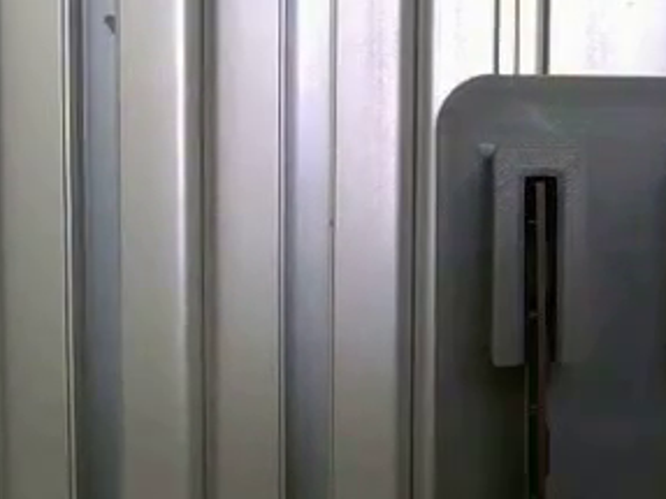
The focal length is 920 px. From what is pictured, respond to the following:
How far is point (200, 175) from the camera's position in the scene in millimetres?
176

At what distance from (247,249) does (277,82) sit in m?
0.031

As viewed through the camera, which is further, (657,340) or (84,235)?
(84,235)

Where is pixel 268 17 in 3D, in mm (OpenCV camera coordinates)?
(-11, -42, 174)

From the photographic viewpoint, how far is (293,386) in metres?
0.174

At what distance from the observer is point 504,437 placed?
6.39 inches

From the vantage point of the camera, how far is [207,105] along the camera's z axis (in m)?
0.176

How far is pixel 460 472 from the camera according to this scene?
0.164 meters

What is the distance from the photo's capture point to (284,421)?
0.174 metres

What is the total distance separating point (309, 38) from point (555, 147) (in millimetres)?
50

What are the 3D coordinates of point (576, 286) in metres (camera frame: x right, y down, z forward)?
(0.043, 0.006, 0.156)

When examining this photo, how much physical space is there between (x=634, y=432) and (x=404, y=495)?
4.5cm

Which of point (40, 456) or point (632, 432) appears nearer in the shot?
point (632, 432)

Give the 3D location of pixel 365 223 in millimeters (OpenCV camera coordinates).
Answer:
(6, -5, 172)

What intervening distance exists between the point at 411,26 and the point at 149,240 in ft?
0.205

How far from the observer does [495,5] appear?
16.9cm

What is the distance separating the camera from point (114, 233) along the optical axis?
0.178m

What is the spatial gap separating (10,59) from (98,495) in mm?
83

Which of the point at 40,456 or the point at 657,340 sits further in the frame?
the point at 40,456

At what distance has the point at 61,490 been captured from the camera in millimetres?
179
